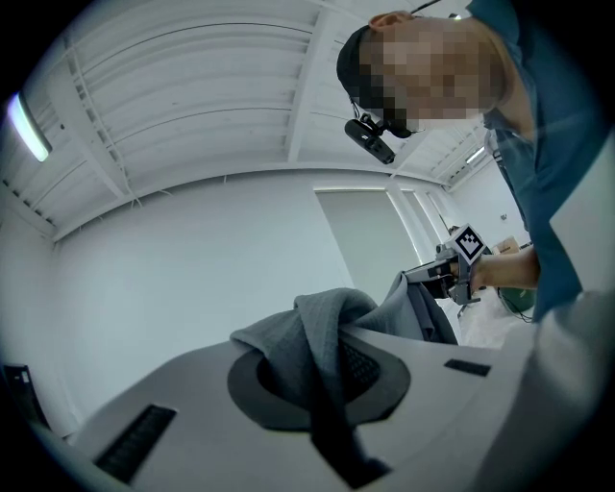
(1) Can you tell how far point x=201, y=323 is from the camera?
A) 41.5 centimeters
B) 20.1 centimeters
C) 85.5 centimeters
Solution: C
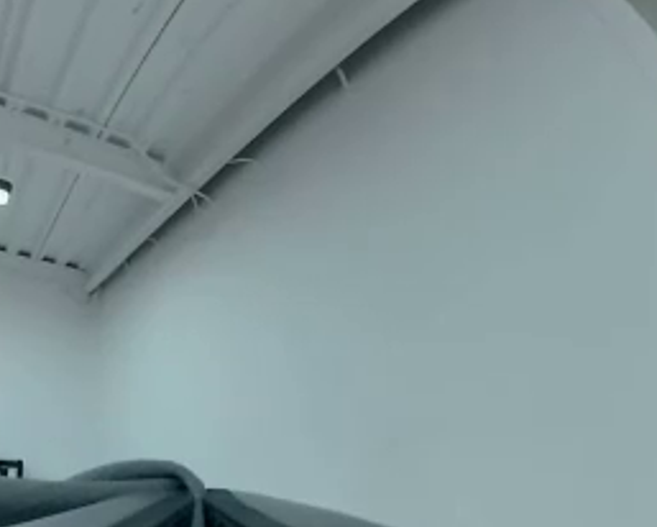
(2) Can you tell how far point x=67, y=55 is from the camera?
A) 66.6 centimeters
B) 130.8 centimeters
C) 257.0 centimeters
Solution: B
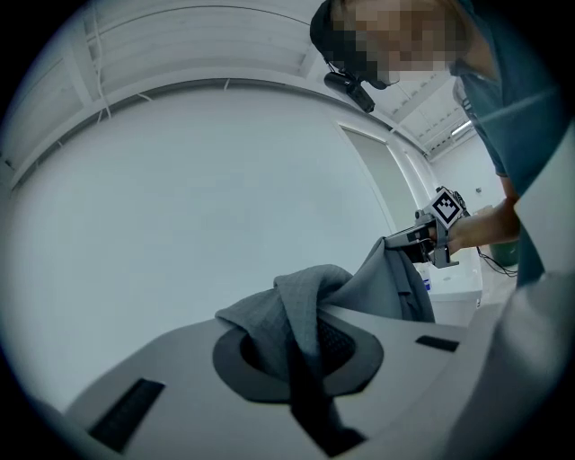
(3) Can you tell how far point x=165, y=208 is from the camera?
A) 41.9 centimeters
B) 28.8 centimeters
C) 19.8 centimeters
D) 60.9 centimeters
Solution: A
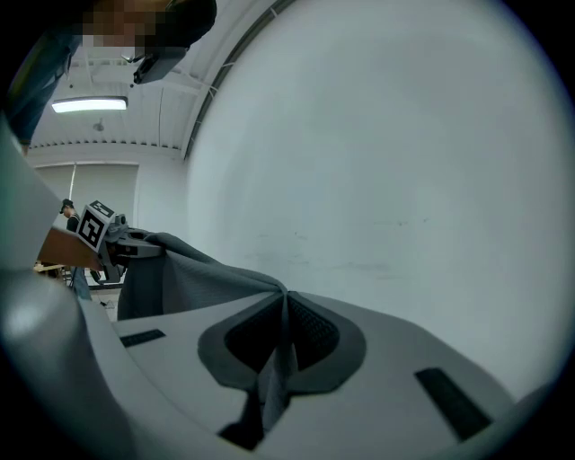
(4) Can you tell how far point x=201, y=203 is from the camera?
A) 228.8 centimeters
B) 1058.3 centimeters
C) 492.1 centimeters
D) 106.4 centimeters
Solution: D
